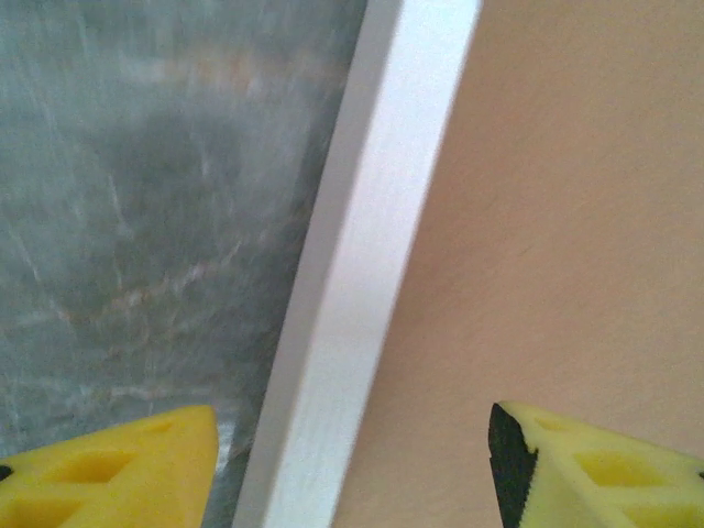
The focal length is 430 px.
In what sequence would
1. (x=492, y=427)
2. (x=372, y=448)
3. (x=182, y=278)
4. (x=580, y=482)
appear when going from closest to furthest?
1. (x=580, y=482)
2. (x=492, y=427)
3. (x=182, y=278)
4. (x=372, y=448)

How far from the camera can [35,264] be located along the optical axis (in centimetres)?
9.9

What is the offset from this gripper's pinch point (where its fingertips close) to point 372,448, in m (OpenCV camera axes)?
(0.007, 0.026, 0.050)

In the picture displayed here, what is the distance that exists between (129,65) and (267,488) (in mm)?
106

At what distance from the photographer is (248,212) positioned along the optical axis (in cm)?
11.4

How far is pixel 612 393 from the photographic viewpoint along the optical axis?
183 mm

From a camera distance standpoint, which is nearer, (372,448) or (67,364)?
(67,364)

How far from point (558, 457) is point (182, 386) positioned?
9.2 cm

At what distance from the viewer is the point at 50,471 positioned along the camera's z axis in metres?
0.066

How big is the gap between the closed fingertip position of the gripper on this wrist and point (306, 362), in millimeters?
18

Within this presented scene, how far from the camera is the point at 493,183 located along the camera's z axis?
139mm

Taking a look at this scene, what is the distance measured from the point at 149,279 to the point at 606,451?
103mm

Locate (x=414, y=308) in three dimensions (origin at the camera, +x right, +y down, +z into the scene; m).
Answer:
(0.022, 0.014, 0.138)

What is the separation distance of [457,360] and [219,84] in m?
0.112

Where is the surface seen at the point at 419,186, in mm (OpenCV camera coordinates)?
(17, -19, 103)

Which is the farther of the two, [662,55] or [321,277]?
[662,55]

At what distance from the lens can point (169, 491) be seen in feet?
0.241

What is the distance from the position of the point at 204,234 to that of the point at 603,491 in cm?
9.7

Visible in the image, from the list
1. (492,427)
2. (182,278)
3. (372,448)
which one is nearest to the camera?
(492,427)

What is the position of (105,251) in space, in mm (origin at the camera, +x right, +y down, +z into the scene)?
(-58, -3, 104)

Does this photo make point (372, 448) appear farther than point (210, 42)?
Yes

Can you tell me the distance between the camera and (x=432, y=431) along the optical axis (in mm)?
151

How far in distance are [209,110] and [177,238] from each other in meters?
0.032

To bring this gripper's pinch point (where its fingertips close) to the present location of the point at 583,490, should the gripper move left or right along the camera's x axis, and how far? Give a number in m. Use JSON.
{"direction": "right", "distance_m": 0.031}

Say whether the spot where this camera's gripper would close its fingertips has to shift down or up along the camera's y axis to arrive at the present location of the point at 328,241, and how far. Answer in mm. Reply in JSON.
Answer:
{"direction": "up", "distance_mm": 40}

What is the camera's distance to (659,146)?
0.163 meters

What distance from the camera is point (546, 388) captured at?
167 millimetres
